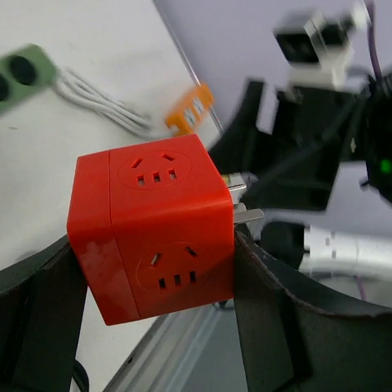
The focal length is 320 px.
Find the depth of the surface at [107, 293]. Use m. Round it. 0.12 m.
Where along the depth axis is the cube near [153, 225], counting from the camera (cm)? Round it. 11 cm.
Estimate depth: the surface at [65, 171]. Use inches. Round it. 16 in.
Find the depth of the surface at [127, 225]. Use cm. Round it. 11 cm.
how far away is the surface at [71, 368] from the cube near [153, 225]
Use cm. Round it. 6 cm.
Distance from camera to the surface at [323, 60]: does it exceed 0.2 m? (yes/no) Yes.
